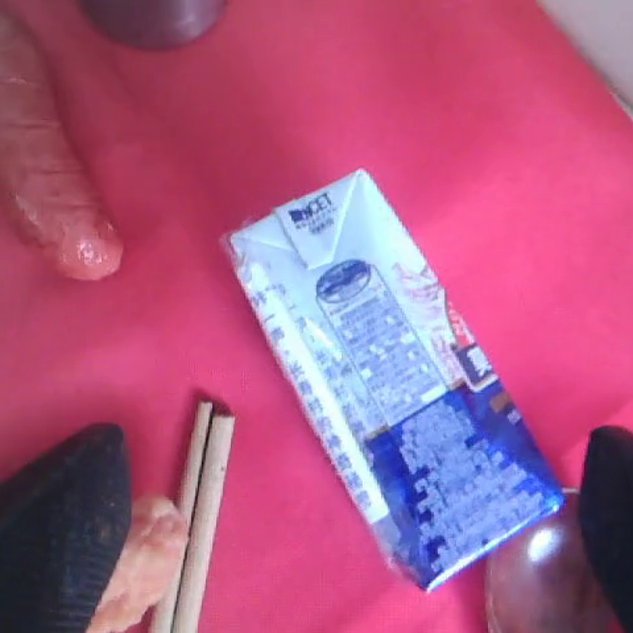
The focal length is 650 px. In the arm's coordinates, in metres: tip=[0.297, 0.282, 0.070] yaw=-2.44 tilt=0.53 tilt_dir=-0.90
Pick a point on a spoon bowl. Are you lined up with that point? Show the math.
Spoon bowl: pixel (547, 586)
Going straight down, the gripper lands at: (353, 456)
Gap right in the picture ≈ 0.059 m
Gap up in the picture ≈ -0.039 m
Picture right, in the arm's axes = (cos(yaw), sin(yaw)) = (cos(-2.44), sin(-2.44)) = (-0.764, -0.645)
Picture up, in the arm's axes = (-sin(yaw), cos(yaw)) = (0.645, -0.764)
Move = gap right · picture right + gap up · picture up = 0.059 · (-0.764, -0.645) + (-0.039) · (0.645, -0.764) = (-0.070, -0.008) m
Target = tip + move = (0.297, 0.282) + (-0.070, -0.008) = (0.227, 0.274) m
Distance to move = √((-0.070)² + (-0.008)²) = 0.070 m
Lined up (within 0.02 m)? 0.070 ≥ 0.02, so no
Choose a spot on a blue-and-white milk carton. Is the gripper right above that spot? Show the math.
Blue-and-white milk carton: pixel (383, 371)
Going straight down, the gripper lands at: (353, 456)
Gap right in the picture ≈ 0.007 m
Gap up in the picture ≈ 0.021 m
Picture right, in the arm's axes = (cos(yaw), sin(yaw)) = (cos(-2.44), sin(-2.44)) = (-0.764, -0.645)
Picture up, in the arm's axes = (-sin(yaw), cos(yaw)) = (0.645, -0.764)
Move = gap right · picture right + gap up · picture up = 0.007 · (-0.764, -0.645) + 0.021 · (0.645, -0.764) = (0.008, -0.021) m
Target = tip + move = (0.297, 0.282) + (0.008, -0.021) = (0.305, 0.261) m
Distance to move = √(0.008² + (-0.021)²) = 0.022 m
Lined up (within 0.02 m)? 0.022 ≥ 0.02, so no
